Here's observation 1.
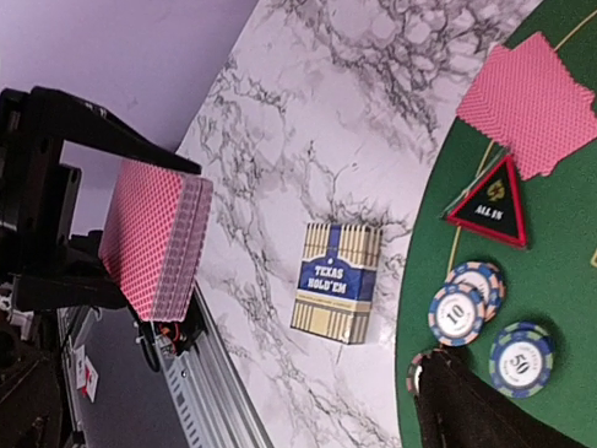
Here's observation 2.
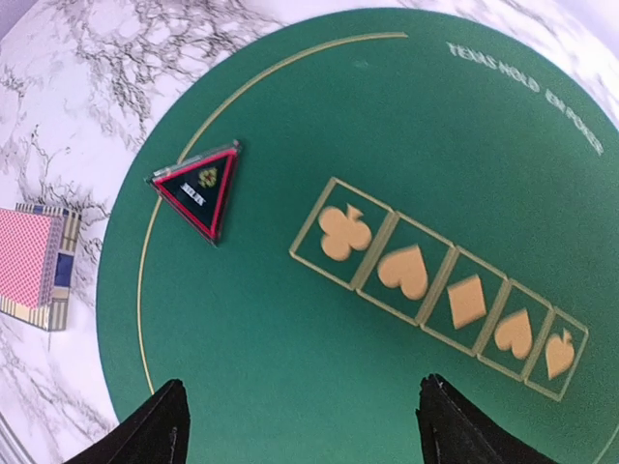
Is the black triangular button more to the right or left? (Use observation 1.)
right
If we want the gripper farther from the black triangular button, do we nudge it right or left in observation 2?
right
